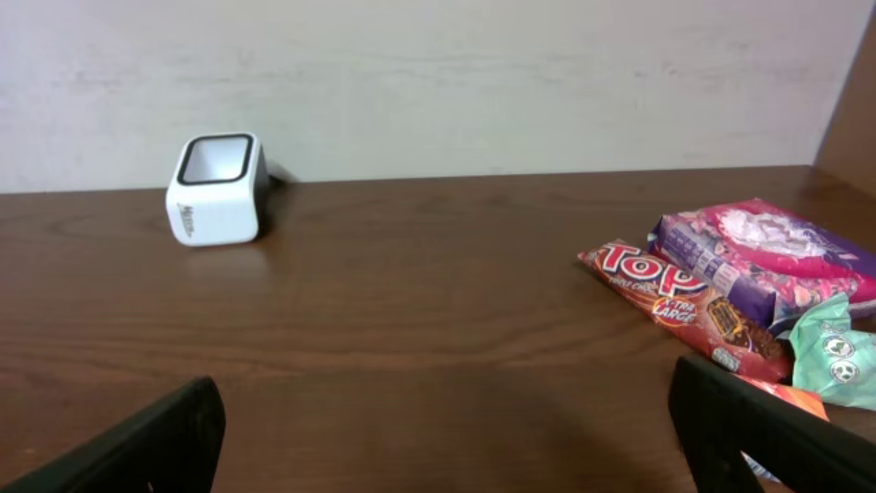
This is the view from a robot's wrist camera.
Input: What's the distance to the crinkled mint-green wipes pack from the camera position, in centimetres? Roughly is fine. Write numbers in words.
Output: twenty-seven centimetres
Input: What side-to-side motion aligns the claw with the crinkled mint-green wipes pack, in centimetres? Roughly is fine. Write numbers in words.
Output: right: twenty-four centimetres
